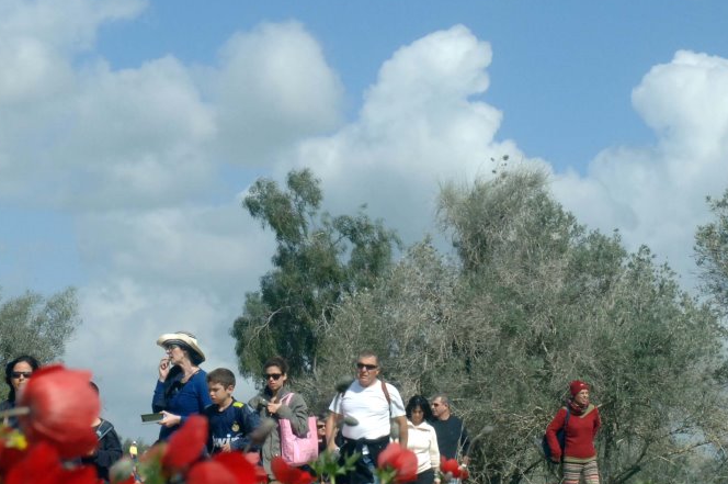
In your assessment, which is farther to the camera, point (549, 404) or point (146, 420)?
point (549, 404)

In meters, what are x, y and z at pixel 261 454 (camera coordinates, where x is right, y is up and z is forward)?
(-0.39, -0.81, 4.95)

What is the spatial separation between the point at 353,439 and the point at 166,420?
1838 mm

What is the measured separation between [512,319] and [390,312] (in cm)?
311

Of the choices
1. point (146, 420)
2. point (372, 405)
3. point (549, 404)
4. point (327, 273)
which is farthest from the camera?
point (327, 273)

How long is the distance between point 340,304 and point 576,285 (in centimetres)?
635

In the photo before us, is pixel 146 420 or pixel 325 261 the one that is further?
pixel 325 261

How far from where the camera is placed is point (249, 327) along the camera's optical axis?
40324mm

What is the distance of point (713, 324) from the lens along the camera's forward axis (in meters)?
25.8

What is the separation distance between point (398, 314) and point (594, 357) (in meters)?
5.04

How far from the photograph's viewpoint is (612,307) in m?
26.8

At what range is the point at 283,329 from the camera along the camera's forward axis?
39.8 metres

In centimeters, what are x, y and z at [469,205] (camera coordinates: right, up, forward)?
(263, 89, 3176)

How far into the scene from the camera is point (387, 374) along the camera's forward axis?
2844cm

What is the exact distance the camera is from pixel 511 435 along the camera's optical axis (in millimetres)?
26291

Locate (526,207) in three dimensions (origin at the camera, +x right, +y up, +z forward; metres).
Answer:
(4.02, 0.84, 31.55)

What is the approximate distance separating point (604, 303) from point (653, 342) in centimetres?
195

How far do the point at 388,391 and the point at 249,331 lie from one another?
1253 inches

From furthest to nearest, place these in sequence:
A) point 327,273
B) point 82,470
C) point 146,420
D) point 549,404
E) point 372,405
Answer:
1. point 327,273
2. point 549,404
3. point 372,405
4. point 146,420
5. point 82,470

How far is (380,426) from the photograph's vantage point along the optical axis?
29.2ft

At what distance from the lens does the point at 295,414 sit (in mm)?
9025

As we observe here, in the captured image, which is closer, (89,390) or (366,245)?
(89,390)

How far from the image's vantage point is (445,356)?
27872mm
